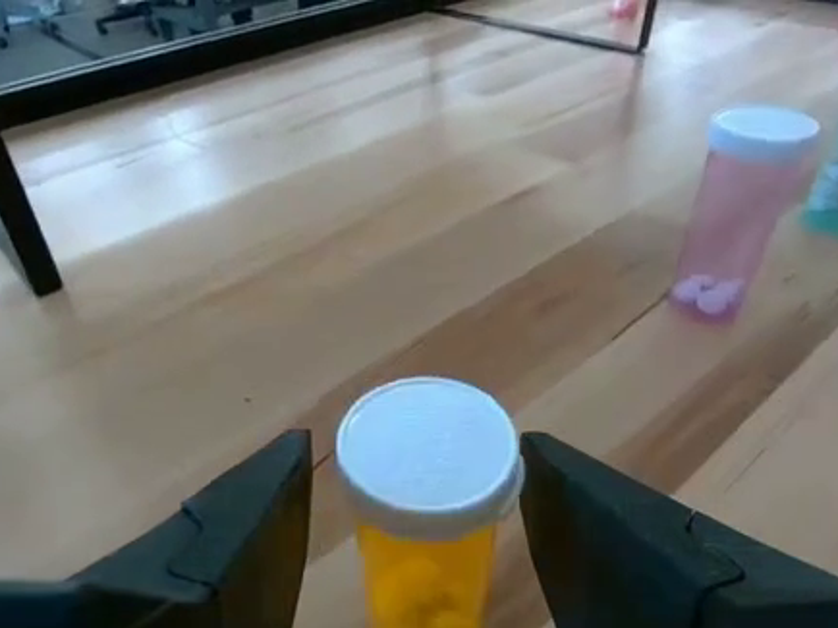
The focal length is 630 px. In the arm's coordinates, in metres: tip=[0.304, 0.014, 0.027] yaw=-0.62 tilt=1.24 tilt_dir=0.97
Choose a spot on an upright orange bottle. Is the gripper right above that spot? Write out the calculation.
Upright orange bottle: at (423, 532)
Where the gripper would land: (426, 462)
Error right in the picture ≈ -0.002 m
Error up in the picture ≈ -0.025 m
Picture right, in the arm's axes = (cos(yaw), sin(yaw)) = (cos(-0.62), sin(-0.62)) = (0.814, -0.581)
Picture up, in the arm's axes = (-sin(yaw), cos(yaw)) = (0.581, 0.814)
Move = error right × picture right + error up × picture up = -0.002 × (0.814, -0.581) + (-0.025) × (0.581, 0.814) = (-0.016, -0.019) m
New position = tip + move = (0.304, 0.014) + (-0.016, -0.019) = (0.288, -0.005) m
Length of the move = √((-0.016)² + (-0.019)²) = 0.025 m
Lined up (within 0.02 m)? 0.025 ≥ 0.02, so no
